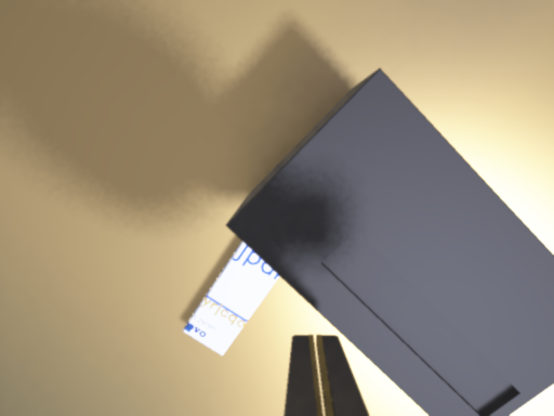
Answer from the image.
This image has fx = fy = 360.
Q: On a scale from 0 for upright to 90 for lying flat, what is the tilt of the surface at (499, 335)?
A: 90 degrees
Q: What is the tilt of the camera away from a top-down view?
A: 13 degrees
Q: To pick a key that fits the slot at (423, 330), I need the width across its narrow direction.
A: 0.6in
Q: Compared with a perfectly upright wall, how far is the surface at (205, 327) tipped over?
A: 90 degrees
